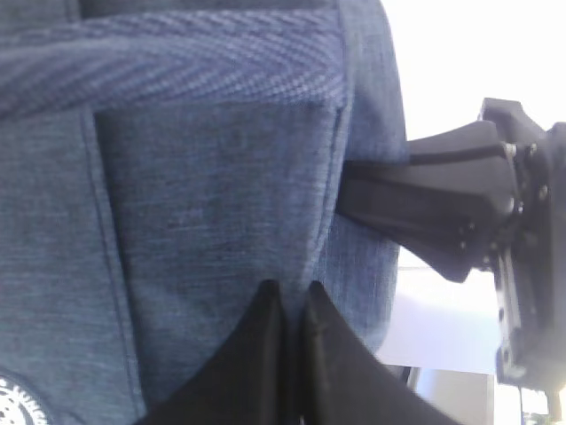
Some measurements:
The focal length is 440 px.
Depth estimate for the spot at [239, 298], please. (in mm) It's roughly 131 millimeters from the lens.
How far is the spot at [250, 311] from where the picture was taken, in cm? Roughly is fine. 10 centimeters from the camera.
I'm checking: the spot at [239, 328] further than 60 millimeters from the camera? yep
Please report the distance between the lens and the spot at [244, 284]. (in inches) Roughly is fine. Somewhere near 5 inches.
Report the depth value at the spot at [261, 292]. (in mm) The camera is 110 millimeters from the spot at [261, 292].
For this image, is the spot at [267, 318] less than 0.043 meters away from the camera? nope
